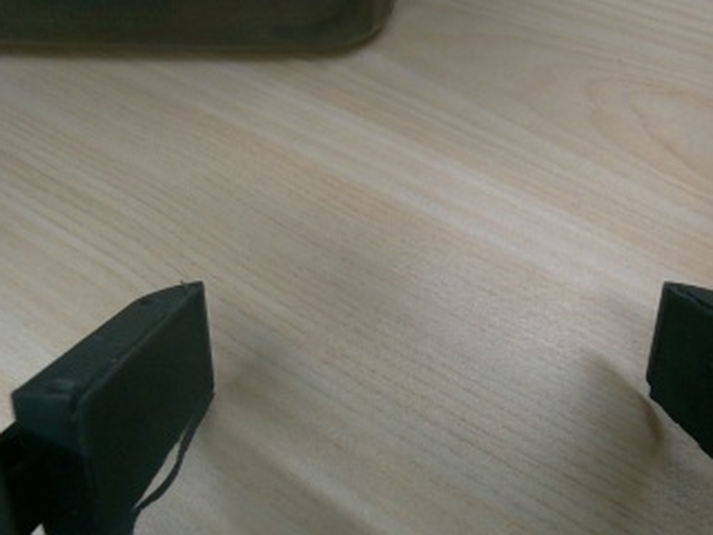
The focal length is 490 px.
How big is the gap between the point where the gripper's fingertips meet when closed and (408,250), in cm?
1.2

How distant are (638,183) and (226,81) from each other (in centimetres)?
12.2

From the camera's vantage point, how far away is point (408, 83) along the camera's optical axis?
14.6 centimetres

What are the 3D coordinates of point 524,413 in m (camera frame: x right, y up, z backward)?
(0.035, -0.030, -0.097)

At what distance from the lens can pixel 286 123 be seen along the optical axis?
140 mm

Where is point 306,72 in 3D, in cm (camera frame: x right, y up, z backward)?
(-1.5, 6.0, -15.0)

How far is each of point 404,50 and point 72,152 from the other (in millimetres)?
102

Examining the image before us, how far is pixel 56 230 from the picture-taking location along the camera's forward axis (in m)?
0.125

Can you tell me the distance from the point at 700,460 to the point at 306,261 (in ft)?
0.304

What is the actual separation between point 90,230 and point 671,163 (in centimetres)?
15.4

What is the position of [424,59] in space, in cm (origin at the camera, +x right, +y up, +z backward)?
(2.2, 6.6, -15.1)

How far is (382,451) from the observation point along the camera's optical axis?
0.095 metres

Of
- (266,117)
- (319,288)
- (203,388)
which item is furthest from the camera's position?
(266,117)

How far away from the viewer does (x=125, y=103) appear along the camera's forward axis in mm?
146

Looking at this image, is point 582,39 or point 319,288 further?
point 582,39

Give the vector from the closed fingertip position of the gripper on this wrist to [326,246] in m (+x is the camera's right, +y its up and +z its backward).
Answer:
(-0.023, 0.012, -0.007)

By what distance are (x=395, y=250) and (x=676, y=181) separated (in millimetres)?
79

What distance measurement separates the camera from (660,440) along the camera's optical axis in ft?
0.306

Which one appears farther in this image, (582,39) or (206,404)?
(582,39)

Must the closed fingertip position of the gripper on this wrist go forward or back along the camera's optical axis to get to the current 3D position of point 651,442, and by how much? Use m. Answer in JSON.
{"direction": "back", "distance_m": 0.019}

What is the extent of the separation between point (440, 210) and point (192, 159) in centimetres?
6.8

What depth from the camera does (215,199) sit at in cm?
12.7

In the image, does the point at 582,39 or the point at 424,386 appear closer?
the point at 424,386

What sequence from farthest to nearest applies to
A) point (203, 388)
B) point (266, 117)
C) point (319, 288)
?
point (266, 117) > point (319, 288) > point (203, 388)

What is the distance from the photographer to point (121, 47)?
0.159 meters

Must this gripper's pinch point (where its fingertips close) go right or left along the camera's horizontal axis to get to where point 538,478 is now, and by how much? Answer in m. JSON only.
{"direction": "right", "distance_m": 0.019}

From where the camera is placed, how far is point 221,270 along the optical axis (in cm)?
11.7
